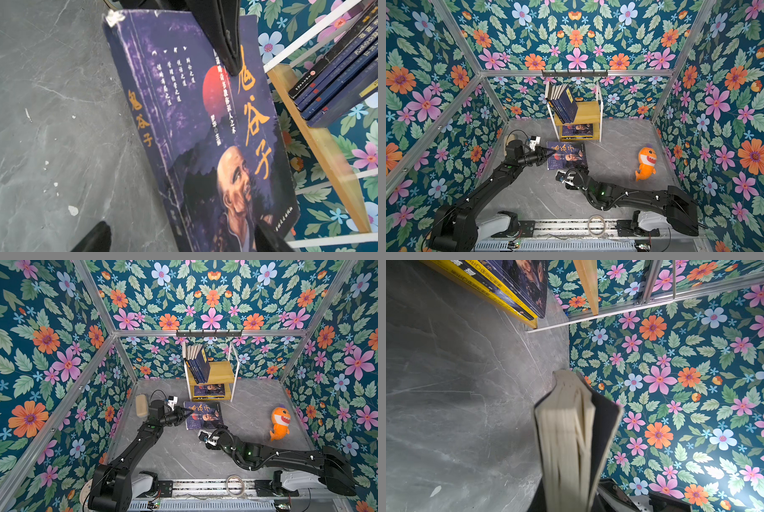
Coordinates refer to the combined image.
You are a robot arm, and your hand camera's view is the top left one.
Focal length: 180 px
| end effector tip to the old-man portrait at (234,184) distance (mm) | 55 |
